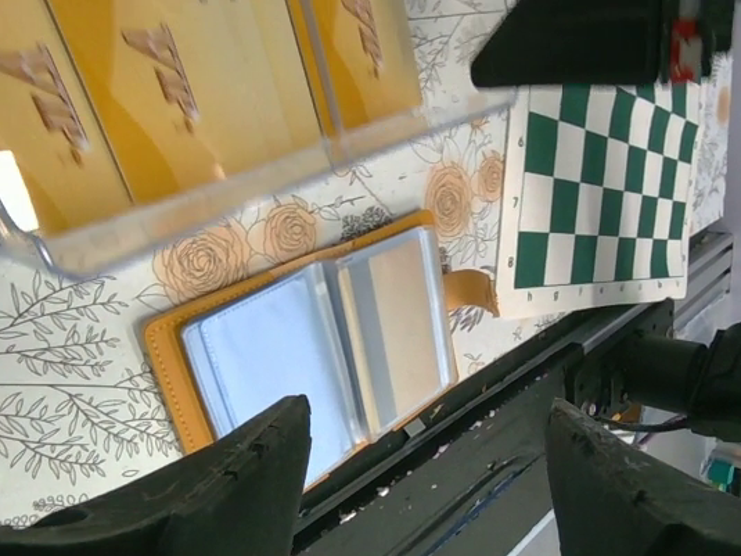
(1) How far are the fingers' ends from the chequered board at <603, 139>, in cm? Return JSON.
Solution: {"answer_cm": 36.3}
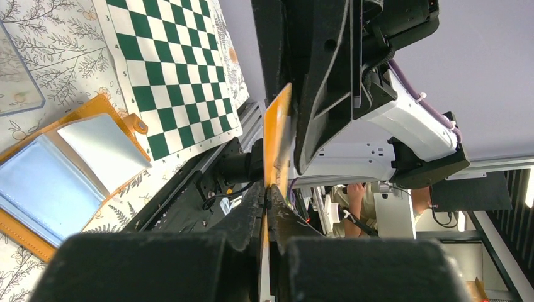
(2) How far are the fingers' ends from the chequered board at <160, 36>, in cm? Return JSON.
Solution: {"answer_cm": 41.5}
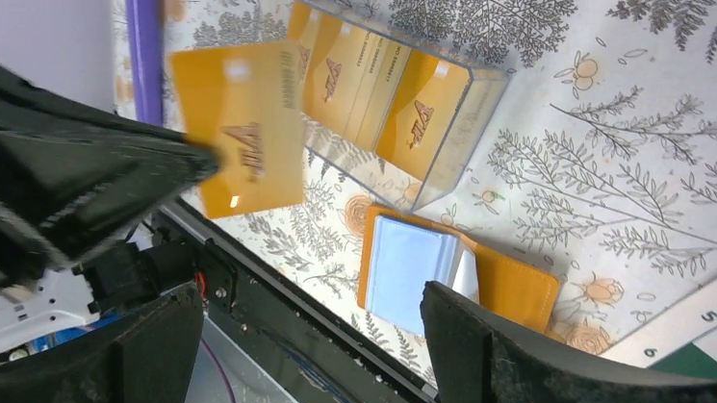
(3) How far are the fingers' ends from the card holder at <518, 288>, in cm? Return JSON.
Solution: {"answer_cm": 18.0}
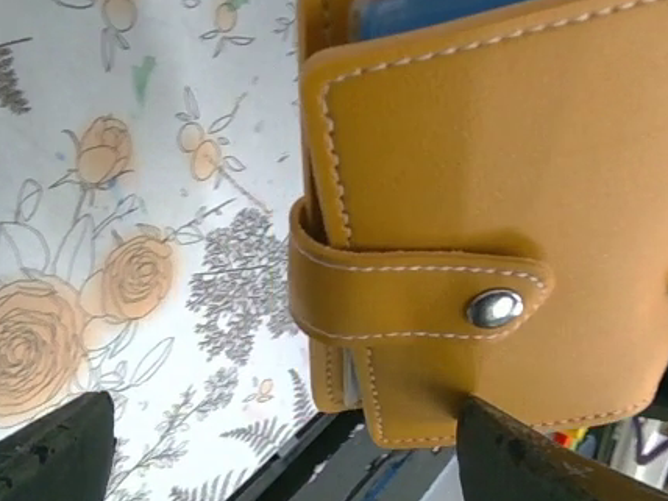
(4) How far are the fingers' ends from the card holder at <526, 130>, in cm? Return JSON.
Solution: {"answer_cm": 7.7}
